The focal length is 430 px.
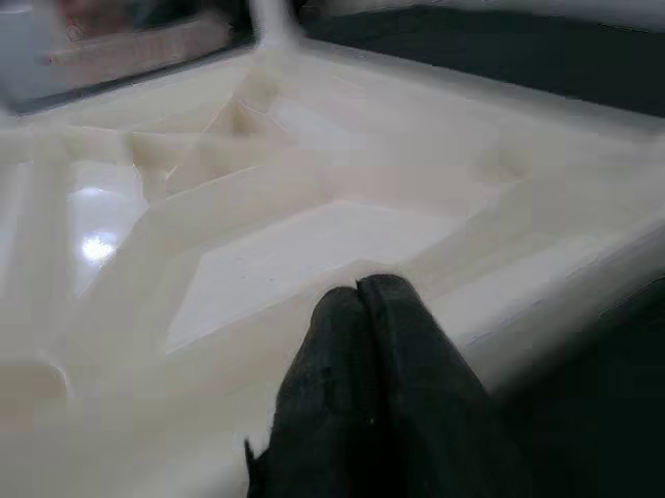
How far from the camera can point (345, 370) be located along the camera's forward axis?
6.4 cm

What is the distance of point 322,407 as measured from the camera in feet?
0.20

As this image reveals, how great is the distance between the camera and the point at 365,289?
0.09 meters

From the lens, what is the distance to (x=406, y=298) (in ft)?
0.27

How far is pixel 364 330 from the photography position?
74 millimetres

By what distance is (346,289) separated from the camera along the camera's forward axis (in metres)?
0.09

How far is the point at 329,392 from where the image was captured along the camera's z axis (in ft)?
0.20

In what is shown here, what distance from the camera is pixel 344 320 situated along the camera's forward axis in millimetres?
75

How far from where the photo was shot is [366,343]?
71 millimetres
